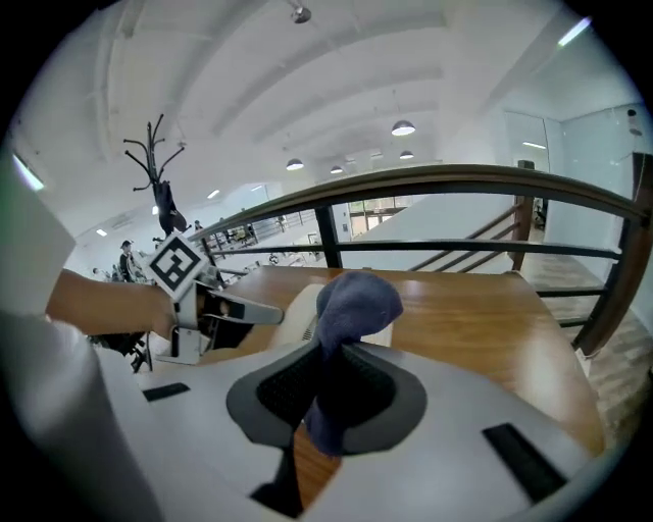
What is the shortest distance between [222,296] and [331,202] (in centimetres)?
47.2

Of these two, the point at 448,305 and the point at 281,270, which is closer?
the point at 448,305

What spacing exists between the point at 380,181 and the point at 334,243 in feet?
0.940

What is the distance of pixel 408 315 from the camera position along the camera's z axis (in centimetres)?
28.7

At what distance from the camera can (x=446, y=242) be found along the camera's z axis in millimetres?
433

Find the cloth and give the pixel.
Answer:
(355, 297)

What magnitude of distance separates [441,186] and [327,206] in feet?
1.253

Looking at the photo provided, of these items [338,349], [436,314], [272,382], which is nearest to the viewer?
[272,382]

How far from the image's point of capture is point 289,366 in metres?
0.072

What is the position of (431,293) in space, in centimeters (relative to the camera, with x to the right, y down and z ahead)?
(24.9, 6.5, 32.8)

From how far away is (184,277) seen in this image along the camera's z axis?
0.144 m

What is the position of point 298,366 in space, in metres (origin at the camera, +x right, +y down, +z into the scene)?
(-0.016, 0.057, 0.078)

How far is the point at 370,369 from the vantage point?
7.2 centimetres

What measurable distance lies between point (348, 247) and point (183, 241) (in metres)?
0.529

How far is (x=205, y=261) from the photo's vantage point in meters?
0.161

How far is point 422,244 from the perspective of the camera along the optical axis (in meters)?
0.473

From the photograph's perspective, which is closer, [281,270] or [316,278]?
[316,278]

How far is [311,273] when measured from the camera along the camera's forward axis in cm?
57.0
